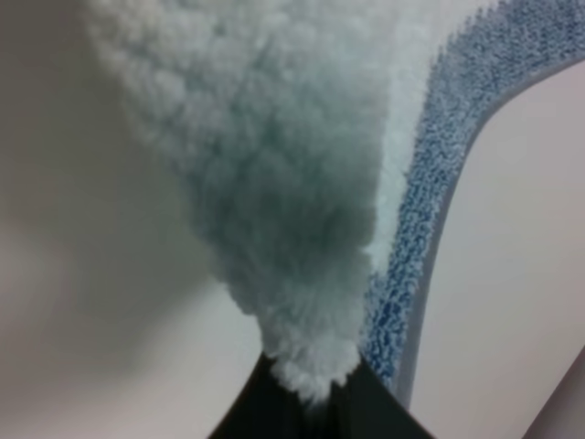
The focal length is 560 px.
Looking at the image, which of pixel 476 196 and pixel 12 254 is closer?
pixel 12 254

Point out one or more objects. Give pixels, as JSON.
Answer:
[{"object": "white cloth", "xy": [275, 183]}]

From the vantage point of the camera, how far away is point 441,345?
34.1cm

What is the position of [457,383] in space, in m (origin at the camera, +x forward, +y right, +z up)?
(0.374, 0.109, -0.108)

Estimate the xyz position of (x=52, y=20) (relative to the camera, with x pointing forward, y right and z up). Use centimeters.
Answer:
(16.5, -7.1, 5.9)

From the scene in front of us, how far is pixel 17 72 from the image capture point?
169 millimetres

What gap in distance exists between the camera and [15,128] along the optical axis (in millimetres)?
177

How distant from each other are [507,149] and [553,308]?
0.491 feet

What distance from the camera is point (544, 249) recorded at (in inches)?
12.82

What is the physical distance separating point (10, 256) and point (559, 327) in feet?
1.12

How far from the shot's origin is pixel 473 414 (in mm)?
407

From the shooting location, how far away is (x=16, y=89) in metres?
0.17

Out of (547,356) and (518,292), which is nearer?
(518,292)

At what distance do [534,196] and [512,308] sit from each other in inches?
3.37

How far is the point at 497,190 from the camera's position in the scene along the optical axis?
0.28 meters

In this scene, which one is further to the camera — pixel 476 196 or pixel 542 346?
pixel 542 346

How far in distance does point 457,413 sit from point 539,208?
0.17 m

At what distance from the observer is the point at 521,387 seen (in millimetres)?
411
